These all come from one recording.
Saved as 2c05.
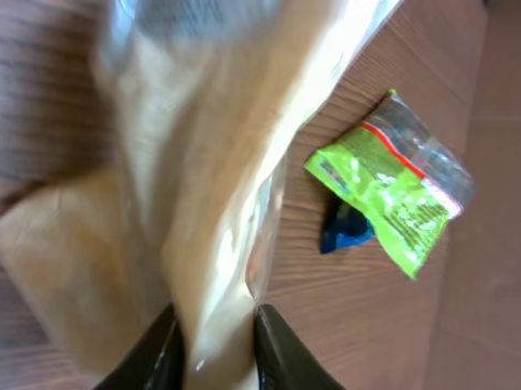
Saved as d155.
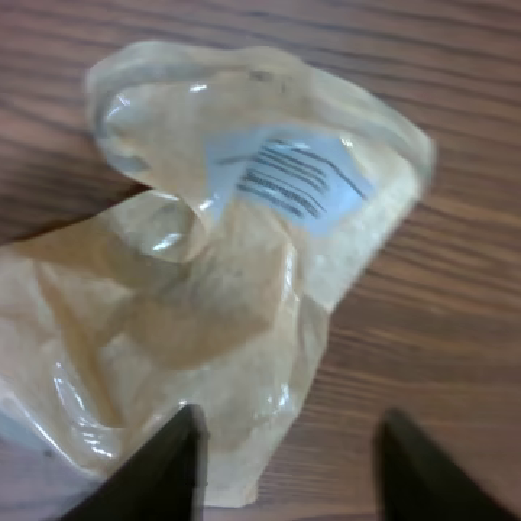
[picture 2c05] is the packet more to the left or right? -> Right
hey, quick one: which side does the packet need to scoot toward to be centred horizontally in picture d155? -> Right
